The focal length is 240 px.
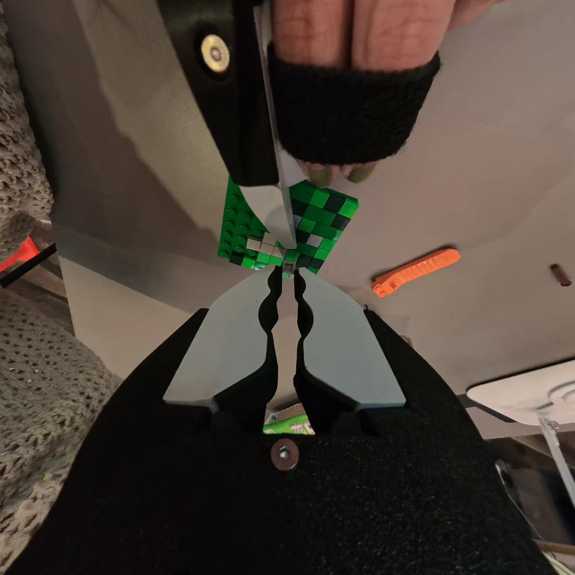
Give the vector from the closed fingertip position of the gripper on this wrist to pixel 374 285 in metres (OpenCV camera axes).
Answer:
(0.082, 0.008, 0.083)

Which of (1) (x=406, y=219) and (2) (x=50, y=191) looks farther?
(2) (x=50, y=191)

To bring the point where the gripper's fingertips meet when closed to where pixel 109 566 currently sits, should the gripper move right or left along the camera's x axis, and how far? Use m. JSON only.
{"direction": "left", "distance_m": 0.027}

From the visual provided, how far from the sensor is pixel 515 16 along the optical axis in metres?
0.11

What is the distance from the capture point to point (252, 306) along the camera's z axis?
9.5 cm

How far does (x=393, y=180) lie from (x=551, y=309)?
200 millimetres

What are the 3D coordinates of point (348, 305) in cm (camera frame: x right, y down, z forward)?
(2.5, 0.7, 9.7)

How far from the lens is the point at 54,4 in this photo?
0.438ft

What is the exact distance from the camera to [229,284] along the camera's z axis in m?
0.28

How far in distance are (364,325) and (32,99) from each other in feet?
0.88

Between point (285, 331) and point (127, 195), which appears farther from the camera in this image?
point (285, 331)

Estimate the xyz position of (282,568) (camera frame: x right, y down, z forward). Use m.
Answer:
(-0.001, 0.043, 0.036)

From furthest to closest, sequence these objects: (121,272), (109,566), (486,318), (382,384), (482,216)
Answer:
(121,272) → (486,318) → (482,216) → (382,384) → (109,566)

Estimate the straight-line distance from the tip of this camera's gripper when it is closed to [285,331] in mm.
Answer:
192

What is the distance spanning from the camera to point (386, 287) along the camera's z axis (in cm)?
22.2

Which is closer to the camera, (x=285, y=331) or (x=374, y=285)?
(x=374, y=285)

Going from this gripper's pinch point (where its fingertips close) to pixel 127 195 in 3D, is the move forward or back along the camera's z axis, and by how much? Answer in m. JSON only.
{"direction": "forward", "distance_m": 0.072}

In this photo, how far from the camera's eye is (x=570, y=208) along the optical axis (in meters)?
0.16

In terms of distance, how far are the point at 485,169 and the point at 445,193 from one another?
0.02 m

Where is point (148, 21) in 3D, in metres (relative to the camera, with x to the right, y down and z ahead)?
(-0.076, -0.146, 0.132)

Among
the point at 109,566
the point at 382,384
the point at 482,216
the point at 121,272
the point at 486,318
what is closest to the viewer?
the point at 109,566

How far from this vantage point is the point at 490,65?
0.397 feet

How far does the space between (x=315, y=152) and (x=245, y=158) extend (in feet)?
0.07

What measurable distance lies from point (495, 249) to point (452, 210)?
53 millimetres

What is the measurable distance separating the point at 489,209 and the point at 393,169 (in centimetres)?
7.5

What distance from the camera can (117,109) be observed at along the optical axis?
166 millimetres

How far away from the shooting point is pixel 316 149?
70 mm
